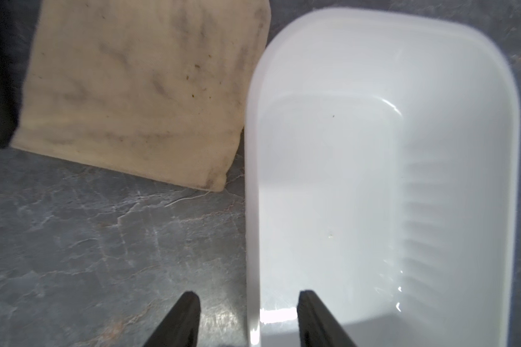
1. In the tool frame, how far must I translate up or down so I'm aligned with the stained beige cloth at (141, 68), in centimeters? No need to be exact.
up: 9cm
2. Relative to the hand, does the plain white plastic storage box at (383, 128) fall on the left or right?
right
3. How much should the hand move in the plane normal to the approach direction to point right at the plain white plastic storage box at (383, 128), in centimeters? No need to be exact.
right: 11cm, then up: 5cm
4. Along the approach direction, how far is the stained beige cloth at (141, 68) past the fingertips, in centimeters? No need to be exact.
approximately 9cm
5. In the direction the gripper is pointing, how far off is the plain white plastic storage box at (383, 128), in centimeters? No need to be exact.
approximately 11cm
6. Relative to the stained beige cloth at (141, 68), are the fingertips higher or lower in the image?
lower
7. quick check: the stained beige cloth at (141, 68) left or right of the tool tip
left
